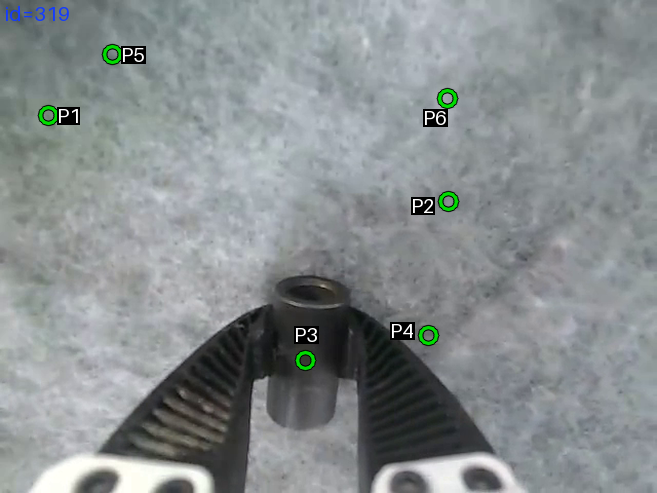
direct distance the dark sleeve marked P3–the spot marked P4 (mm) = 35
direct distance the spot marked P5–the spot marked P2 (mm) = 82
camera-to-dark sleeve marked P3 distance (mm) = 109
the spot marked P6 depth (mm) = 104
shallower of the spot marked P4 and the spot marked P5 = spot marked P5
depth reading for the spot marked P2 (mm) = 111
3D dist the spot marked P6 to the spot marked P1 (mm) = 90
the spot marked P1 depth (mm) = 104
